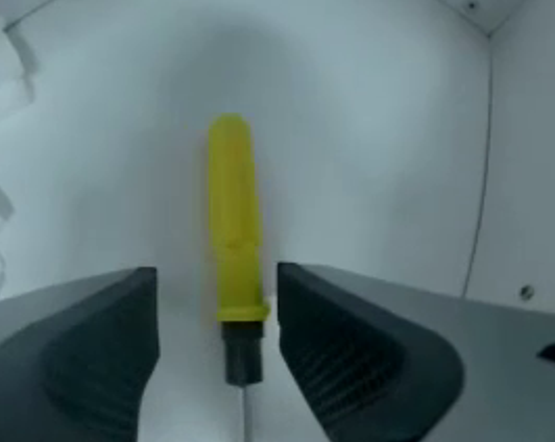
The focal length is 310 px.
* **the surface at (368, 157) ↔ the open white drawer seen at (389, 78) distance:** 3 inches.
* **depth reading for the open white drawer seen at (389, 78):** 7 inches.
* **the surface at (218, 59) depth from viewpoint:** 6 inches.
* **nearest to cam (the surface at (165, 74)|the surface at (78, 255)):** The surface at (78, 255).
